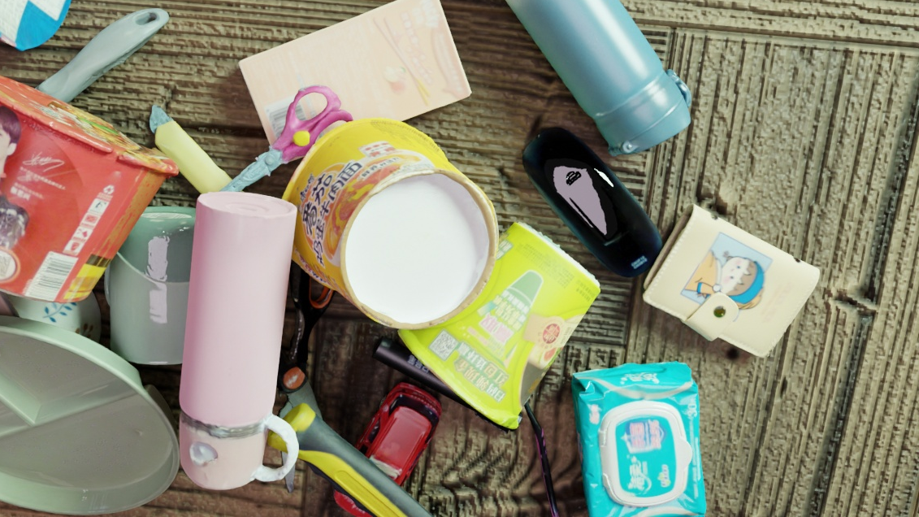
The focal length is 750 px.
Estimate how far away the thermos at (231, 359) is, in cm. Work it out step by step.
Edges: (238, 192), (238, 487)
Real size across the view ≈ 20.0 cm
Apparent size = 487 - 192 = 295 px
Distance = focal length × real size / apparent size = 750 × 20.0 / 295 = 50.8 cm
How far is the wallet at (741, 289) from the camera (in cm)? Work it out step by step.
Edges: (661, 249), (794, 318)
Real size across the view ≈ 11.5 cm
Apparent size = √((794 - 661)² + (318 - 249)²) = 150 px
Distance = focal length × real size / apparent size = 750 × 11.5 / 150 = 57.5 cm
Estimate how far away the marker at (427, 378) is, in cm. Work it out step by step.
Edges: (372, 353), (509, 429)
Real size across the view ≈ 12.7 cm
Apparent size = √((509 - 372)² + (429 - 353)²) = 157 px
Distance = focal length × real size / apparent size = 750 × 12.7 / 157 = 60.7 cm
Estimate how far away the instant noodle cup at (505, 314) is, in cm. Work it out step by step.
Edges: (570, 255), (451, 389)
Real size across the view ≈ 13.2 cm
Apparent size = √((570 - 451)² + (389 - 255)²) = 179 px
Distance = focal length × real size / apparent size = 750 × 13.2 / 179 = 55.3 cm
